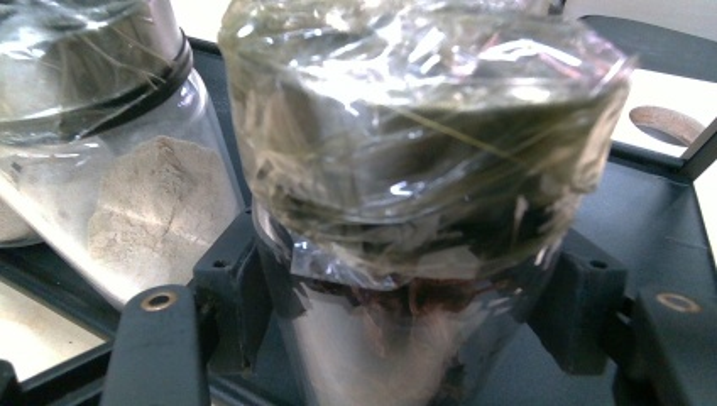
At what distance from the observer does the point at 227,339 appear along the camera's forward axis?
7.5 cm

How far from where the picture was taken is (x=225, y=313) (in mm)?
73

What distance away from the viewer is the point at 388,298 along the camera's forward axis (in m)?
0.062

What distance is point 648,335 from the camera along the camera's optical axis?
58 millimetres

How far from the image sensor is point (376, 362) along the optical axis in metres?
0.070

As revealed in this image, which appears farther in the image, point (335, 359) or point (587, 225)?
point (587, 225)

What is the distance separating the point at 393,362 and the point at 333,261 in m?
0.025

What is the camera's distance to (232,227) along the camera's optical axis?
0.088 m

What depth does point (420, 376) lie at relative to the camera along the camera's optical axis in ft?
0.236

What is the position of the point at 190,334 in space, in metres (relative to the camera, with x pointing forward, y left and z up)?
(0.057, 0.026, -0.020)

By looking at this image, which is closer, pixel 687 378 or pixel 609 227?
pixel 687 378

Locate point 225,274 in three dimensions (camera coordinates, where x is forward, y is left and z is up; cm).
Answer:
(7.1, 2.6, -1.4)

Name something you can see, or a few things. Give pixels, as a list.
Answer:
- wrapped jar (415, 170)

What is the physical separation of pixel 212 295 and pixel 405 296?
0.126 ft

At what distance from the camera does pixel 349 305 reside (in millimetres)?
64

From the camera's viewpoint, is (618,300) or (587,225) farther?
(587,225)
